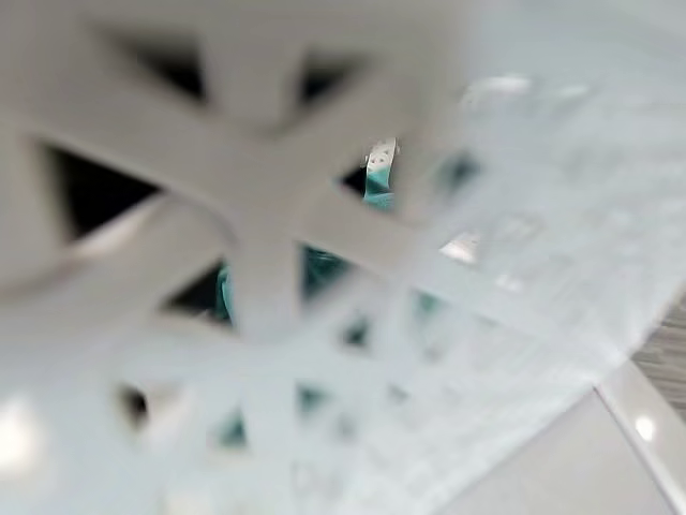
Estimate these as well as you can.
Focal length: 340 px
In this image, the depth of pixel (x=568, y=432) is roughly 137 mm.
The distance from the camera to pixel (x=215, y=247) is 62 mm.
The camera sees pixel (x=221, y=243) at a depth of 62 mm.
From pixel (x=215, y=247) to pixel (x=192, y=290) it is 10 mm.
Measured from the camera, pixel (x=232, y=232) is 63 mm away.
